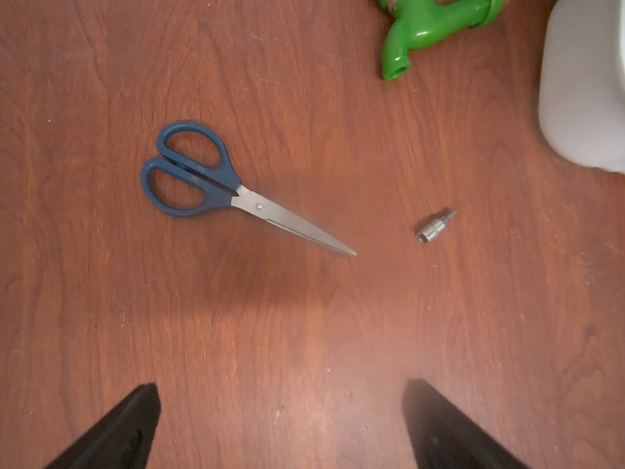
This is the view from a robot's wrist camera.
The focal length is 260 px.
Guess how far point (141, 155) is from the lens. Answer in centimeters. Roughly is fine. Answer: about 19 centimeters
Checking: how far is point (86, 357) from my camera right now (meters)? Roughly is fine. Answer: about 0.17 meters
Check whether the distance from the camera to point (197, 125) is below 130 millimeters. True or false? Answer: false
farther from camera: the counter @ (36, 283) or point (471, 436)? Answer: the counter @ (36, 283)
